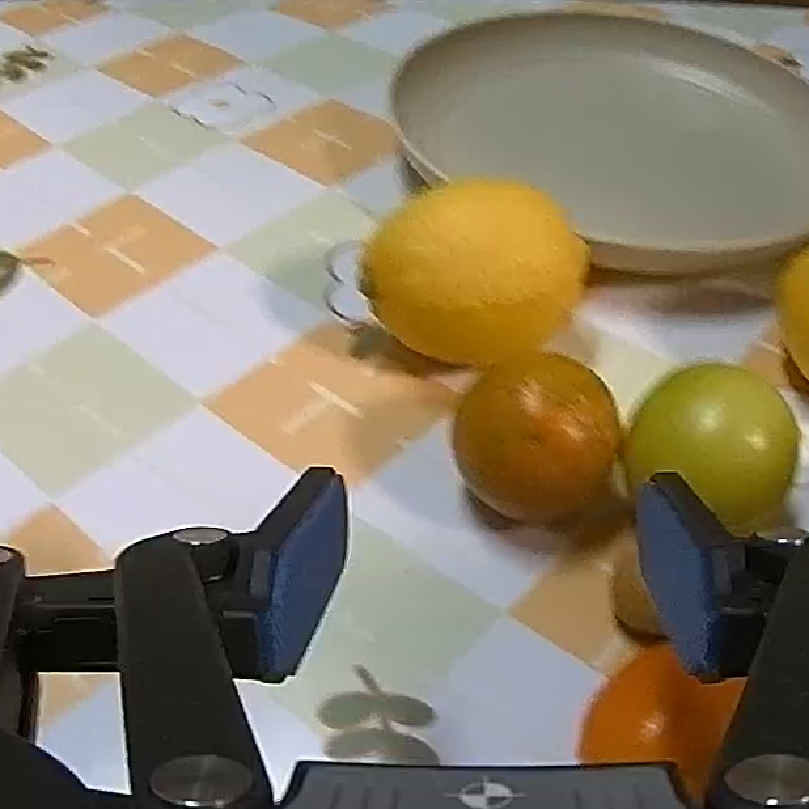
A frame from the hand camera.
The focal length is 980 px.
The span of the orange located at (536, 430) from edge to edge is 0.04 metres.
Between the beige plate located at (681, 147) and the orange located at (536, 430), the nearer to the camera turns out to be the orange.
